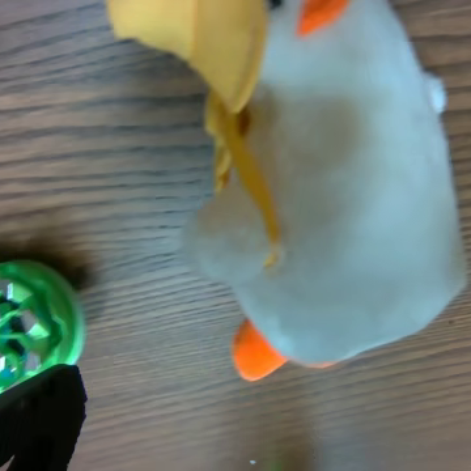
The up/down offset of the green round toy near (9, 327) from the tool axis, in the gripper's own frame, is 1.0 inches down.
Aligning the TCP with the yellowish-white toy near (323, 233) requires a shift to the right.
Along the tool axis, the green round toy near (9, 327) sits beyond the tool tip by 2.2 inches.
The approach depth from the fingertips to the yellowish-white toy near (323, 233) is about 0.8 inches.
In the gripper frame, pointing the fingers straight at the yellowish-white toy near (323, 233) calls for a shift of 0.4 inches right and 1.2 inches up.
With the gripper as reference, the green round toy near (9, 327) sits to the left.
